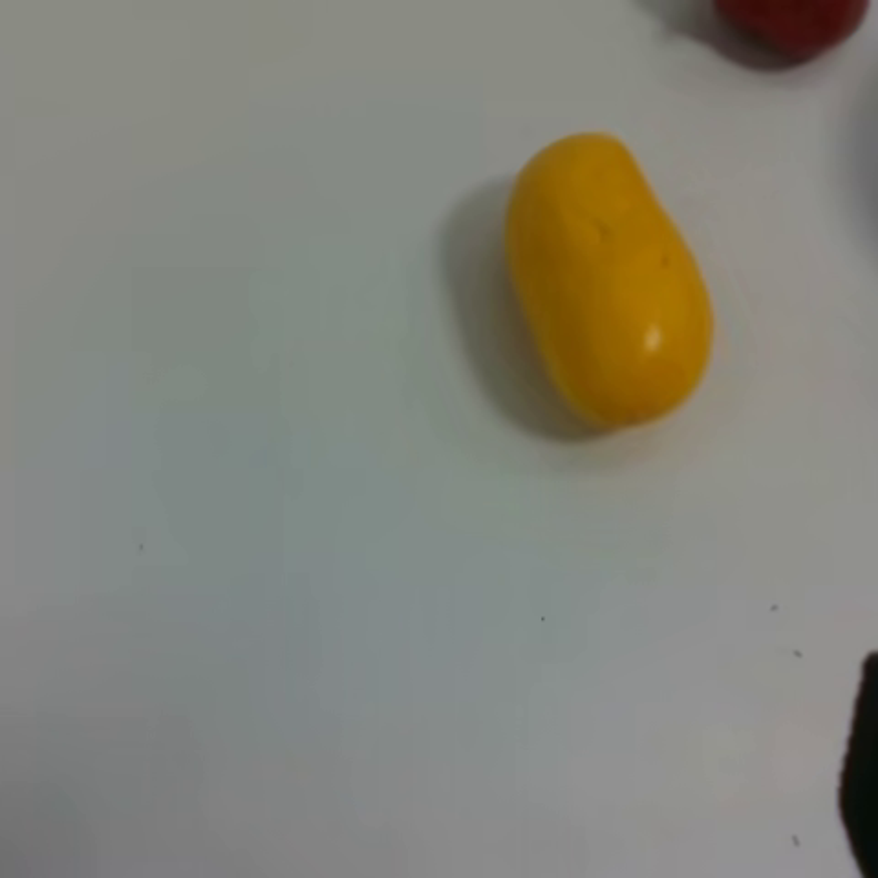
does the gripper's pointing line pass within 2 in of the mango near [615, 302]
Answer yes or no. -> No.
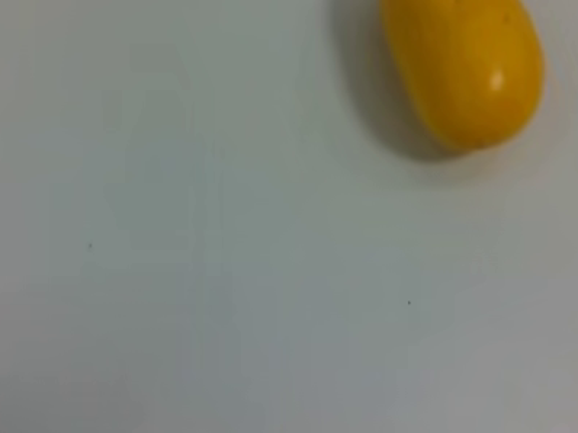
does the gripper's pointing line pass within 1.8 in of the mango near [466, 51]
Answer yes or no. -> No.
